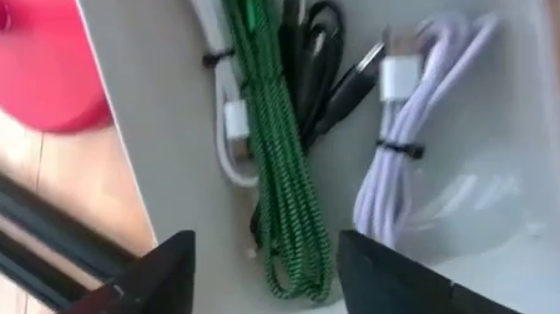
Euclidean distance the spot at [329, 233] to the white bin seen at [462, 203] ... 6 cm.
the white bin seen at [462, 203] distance from lens ... 19 cm.
estimated depth of the spot at [23, 11] ... 21 cm.
more remote of the spot at [473, 38] and the spot at [329, 233] ... The spot at [329, 233].
the spot at [361, 115] depth (from camera) ... 19 cm.
the spot at [21, 76] camera depth ... 23 cm.
the spot at [521, 140] depth value ... 18 cm.
viewer distance to the spot at [326, 271] ... 20 cm.
